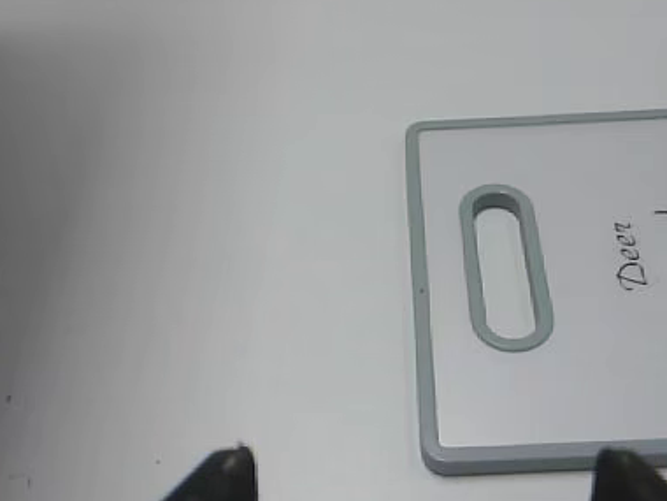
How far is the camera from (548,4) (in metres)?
0.59

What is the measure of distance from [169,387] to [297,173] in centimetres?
15.3

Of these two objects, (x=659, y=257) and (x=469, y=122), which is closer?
(x=659, y=257)

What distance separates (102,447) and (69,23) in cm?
34.2

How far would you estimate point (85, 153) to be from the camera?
53.1cm

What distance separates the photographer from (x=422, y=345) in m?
0.41

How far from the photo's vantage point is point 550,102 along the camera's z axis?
52.6 centimetres

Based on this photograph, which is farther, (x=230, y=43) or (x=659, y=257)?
(x=230, y=43)

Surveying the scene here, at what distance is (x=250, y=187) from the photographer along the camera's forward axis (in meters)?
0.50

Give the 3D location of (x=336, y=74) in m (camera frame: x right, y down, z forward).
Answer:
(0.002, -0.113, 0.562)

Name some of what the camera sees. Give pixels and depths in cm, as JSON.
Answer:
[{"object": "board", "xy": [446, 454], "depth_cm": 36.9}]

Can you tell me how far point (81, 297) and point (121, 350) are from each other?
0.142 ft

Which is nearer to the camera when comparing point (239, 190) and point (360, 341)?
point (360, 341)

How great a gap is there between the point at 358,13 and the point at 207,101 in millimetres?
130

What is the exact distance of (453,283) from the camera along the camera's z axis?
17.14 inches

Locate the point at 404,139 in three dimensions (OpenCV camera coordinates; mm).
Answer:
(43, -66, 514)

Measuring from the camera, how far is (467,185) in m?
0.48

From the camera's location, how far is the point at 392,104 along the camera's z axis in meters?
0.54
